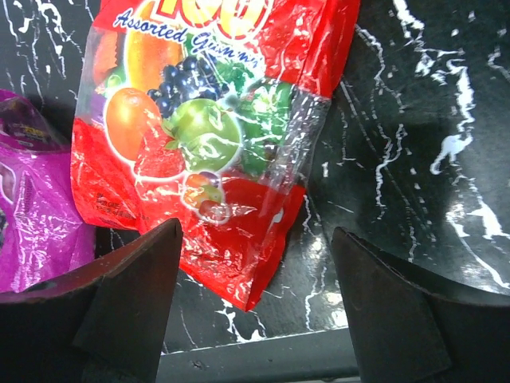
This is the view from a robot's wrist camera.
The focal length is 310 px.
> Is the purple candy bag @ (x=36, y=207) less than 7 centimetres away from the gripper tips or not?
No.
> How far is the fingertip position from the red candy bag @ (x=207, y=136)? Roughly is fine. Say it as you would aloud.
Five centimetres.
